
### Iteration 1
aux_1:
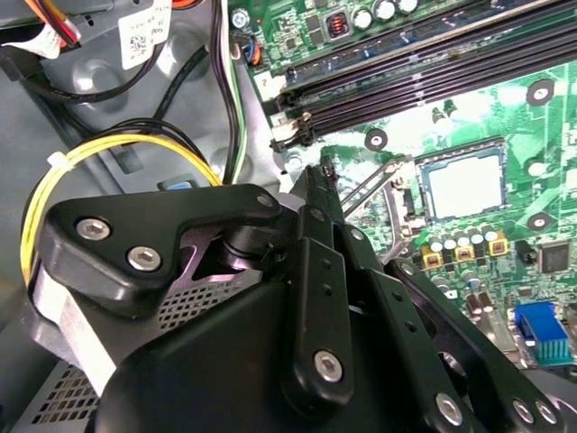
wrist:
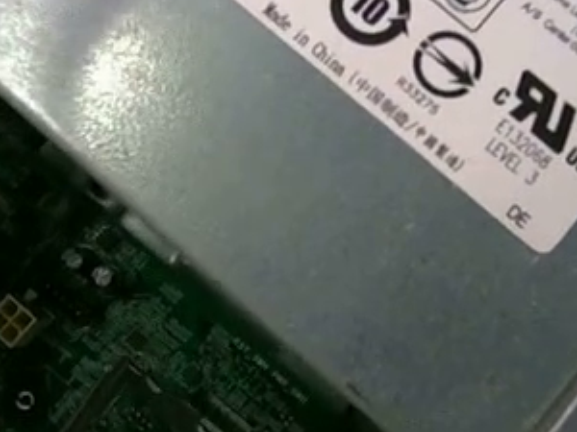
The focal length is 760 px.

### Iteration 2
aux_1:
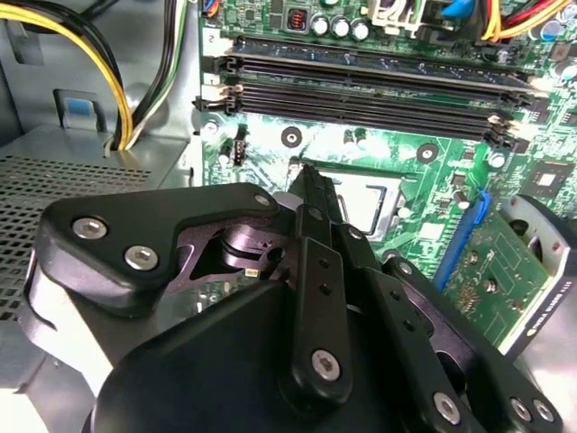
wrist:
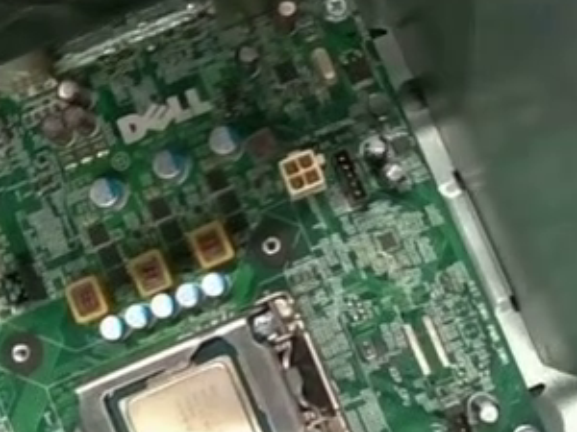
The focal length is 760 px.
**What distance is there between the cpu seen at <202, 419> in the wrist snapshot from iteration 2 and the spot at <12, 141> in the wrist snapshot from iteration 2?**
3.8 inches

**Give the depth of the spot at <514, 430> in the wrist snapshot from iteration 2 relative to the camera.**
8.1 inches

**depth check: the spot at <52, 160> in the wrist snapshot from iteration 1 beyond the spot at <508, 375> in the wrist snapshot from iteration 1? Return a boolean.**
True

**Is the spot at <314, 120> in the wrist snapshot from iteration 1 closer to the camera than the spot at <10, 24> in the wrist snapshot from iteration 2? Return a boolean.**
True

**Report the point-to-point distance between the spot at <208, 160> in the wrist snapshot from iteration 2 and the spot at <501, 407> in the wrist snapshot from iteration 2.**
4.2 inches

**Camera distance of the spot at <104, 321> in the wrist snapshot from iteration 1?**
8.0 inches

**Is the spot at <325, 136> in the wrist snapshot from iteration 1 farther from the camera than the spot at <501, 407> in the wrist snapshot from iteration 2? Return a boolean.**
False

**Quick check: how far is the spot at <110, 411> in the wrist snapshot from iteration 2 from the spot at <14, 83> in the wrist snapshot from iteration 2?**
3.8 inches

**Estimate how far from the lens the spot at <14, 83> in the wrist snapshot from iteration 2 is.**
8.6 inches

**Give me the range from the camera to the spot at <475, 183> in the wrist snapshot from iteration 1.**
2.5 inches

